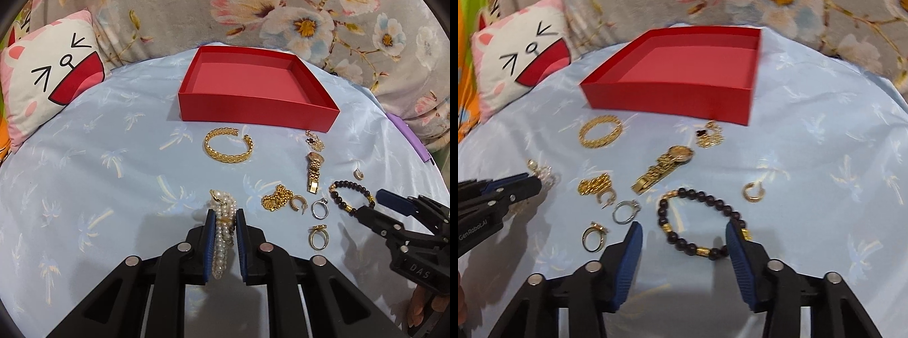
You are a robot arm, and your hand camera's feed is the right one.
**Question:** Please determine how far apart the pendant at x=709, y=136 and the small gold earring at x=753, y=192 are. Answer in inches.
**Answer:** approx. 3.3 inches

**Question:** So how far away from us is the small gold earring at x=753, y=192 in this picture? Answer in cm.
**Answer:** approx. 16.6 centimetres

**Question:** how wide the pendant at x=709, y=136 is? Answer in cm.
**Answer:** approx. 3.1 centimetres

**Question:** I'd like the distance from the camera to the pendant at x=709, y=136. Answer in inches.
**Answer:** approx. 8.6 inches

